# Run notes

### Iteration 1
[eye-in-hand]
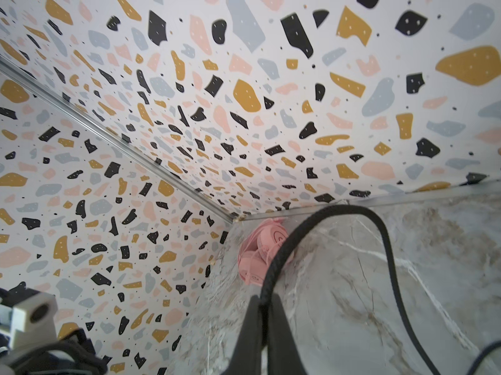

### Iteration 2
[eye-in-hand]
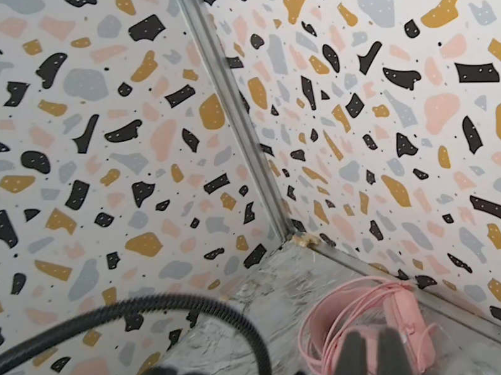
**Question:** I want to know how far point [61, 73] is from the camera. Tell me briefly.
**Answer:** Around 75.3 cm.

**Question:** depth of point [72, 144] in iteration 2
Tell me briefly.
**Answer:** It's roughly 78.7 cm from the lens.

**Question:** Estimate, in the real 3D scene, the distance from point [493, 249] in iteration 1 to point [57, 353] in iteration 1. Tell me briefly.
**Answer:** I get 56.1 cm.

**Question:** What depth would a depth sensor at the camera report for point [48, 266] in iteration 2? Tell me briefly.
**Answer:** Maybe 81.6 cm.

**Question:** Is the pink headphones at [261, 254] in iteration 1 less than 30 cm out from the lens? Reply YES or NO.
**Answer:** NO

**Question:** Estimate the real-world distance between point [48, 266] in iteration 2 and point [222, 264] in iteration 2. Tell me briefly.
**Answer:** Around 30.2 cm.

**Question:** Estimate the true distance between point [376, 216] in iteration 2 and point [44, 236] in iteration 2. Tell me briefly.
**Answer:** approx 52.6 cm

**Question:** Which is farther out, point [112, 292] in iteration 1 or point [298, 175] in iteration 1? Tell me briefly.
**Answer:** Point [112, 292] in iteration 1 sits farther back.

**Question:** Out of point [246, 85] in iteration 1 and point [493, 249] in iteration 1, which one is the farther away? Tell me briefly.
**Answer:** My answer is point [246, 85] in iteration 1.

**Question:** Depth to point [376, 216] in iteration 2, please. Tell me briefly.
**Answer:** The depth is 73.3 cm.

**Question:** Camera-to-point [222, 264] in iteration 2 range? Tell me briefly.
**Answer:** It's about 97.7 cm away.

